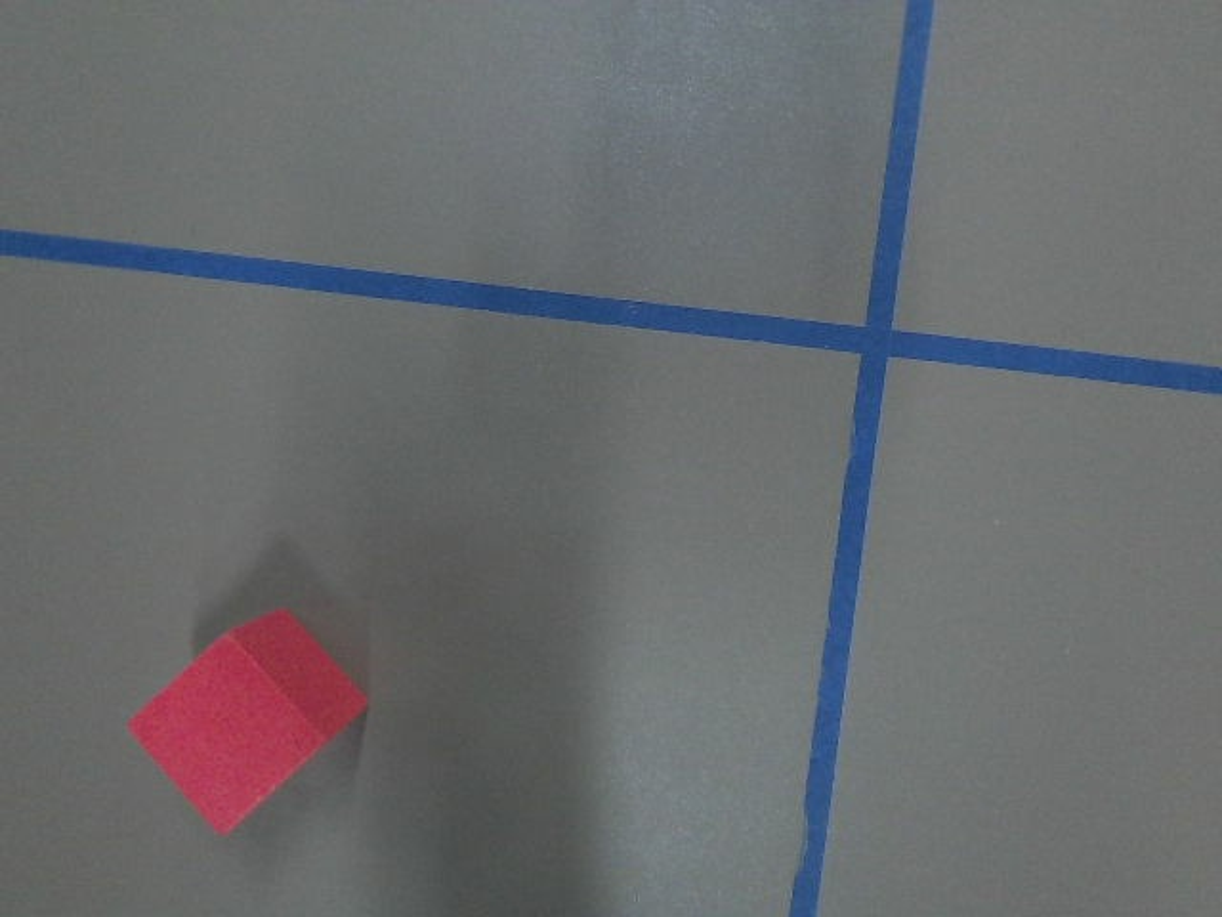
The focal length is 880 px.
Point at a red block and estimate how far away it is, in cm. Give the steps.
Location: (264, 698)
Opposite edges: (197, 659), (296, 768)
Apparent size = √((296 − 197)² + (768 − 659)²) = 147 px
Actual size ≈ 5.0 cm
Depth = focal length × actual size ÷ apparent size = 880 × 5.0 ÷ 147 = 29.9 cm
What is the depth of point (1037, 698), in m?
0.334
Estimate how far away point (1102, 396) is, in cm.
33.1
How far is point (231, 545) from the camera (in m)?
0.346
